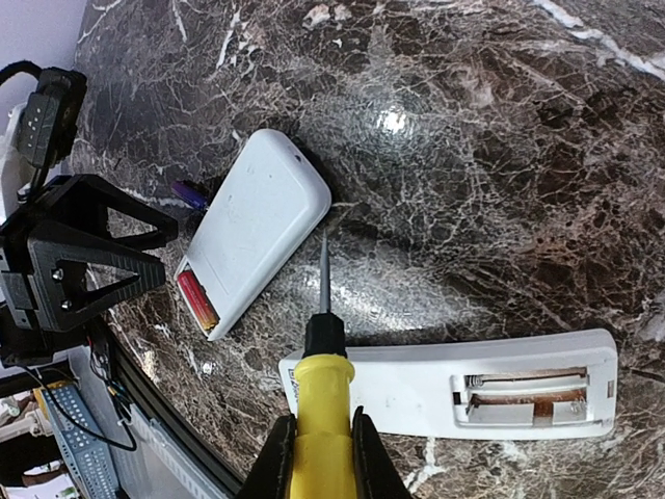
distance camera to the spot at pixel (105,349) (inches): 15.2
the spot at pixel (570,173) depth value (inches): 4.0
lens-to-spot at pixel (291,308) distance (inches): 7.4
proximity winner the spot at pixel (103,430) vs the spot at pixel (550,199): spot at pixel (550,199)
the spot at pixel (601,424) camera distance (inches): 3.4
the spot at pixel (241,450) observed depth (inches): 9.7
